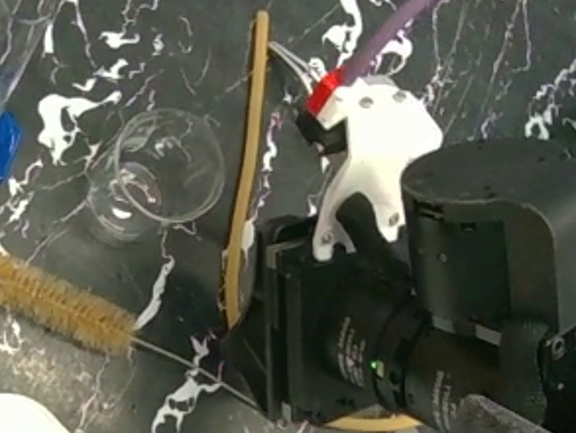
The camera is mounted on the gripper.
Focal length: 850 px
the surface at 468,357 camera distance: 31cm
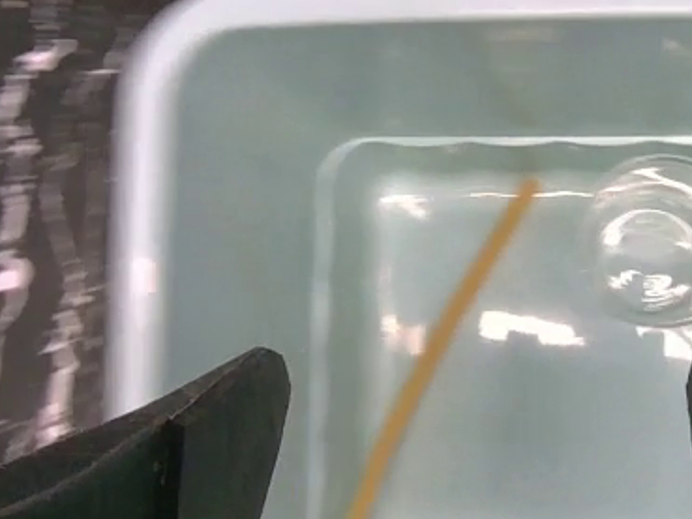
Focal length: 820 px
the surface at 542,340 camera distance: 33cm
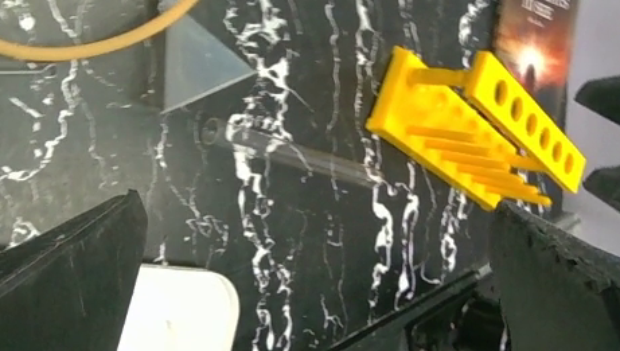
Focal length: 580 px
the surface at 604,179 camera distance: 25cm
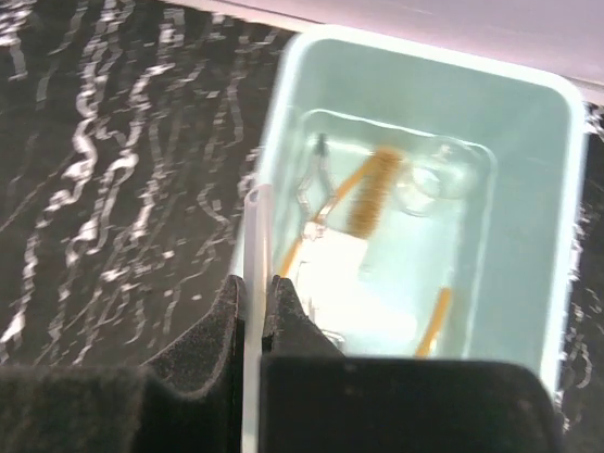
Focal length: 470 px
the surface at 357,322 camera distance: 43cm
